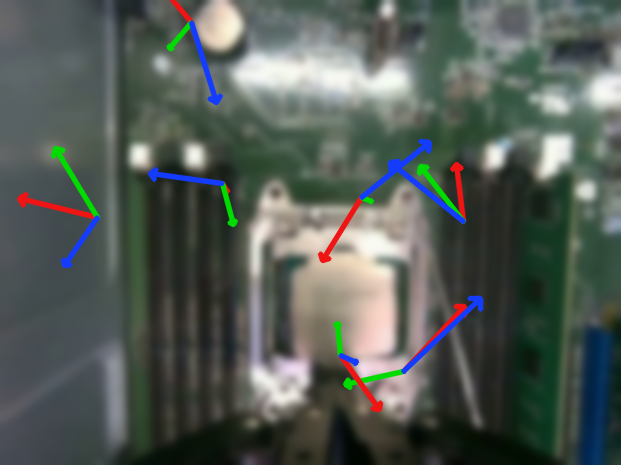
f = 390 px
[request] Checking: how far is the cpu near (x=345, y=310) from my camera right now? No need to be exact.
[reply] ~0.16 meters
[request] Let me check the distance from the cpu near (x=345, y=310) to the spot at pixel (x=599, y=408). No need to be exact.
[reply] ~0.12 meters
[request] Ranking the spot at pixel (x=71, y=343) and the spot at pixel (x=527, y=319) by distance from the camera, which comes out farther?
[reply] the spot at pixel (x=527, y=319)
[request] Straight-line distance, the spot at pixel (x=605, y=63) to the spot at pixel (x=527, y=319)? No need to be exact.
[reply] ~0.12 meters
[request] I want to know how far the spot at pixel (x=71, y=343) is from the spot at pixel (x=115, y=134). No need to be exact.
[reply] ~0.08 meters
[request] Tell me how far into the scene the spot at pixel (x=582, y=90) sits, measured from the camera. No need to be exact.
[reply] ~0.17 meters
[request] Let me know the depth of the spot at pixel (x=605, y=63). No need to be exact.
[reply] ~0.16 meters
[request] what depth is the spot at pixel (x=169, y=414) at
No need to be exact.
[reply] ~0.17 meters
